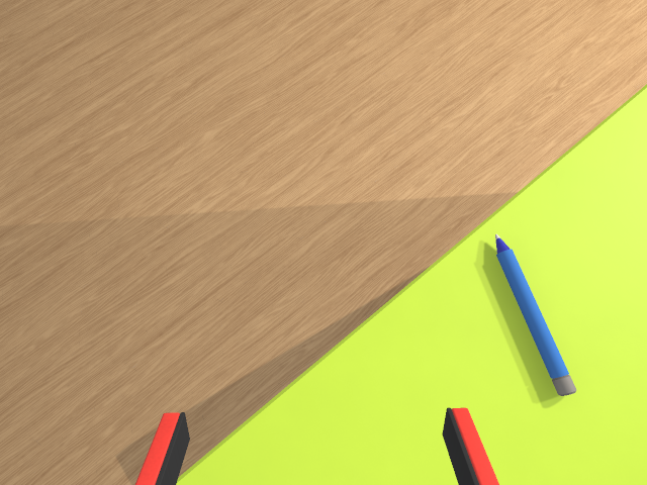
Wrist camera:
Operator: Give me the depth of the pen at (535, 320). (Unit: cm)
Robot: Close to 24 cm.
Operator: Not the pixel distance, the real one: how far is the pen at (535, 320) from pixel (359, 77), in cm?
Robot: ~116 cm
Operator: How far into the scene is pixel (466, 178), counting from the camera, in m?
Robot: The depth is 1.14 m.
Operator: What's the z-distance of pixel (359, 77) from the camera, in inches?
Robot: Estimated at 50 in.
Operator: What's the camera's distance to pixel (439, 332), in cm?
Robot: Maybe 25 cm.
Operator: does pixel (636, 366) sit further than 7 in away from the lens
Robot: yes
